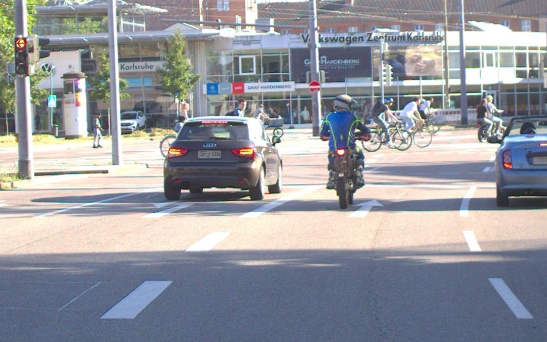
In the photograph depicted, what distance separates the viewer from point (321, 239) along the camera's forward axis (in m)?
20.9

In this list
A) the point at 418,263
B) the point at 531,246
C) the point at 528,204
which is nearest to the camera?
the point at 418,263

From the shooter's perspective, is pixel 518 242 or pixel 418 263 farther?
pixel 518 242

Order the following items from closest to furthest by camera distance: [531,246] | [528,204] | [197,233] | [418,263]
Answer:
[418,263], [531,246], [197,233], [528,204]

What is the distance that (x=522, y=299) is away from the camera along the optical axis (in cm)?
1456

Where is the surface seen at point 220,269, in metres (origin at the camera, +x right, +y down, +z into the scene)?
(-0.51, 0.95, 17.14)

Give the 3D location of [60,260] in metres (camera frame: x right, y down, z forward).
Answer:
(-2.20, 0.92, 18.18)

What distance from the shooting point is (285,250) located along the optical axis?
19415 mm

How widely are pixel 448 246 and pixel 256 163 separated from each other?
10032 mm

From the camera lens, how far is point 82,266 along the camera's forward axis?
1764 cm

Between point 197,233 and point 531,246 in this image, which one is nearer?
point 531,246

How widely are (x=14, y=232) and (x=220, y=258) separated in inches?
182

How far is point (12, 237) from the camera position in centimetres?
2121

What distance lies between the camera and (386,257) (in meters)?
18.7

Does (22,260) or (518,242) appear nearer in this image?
(22,260)

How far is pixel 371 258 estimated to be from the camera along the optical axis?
60.4 ft

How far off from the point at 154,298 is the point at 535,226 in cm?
947

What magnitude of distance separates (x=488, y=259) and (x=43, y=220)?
801 cm

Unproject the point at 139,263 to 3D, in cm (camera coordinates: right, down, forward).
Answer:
(-135, 93, 1772)

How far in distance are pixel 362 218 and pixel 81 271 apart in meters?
8.37

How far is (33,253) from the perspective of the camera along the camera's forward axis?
18885 millimetres

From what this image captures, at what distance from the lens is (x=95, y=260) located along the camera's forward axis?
1827 cm

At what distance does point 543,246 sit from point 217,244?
3.66m
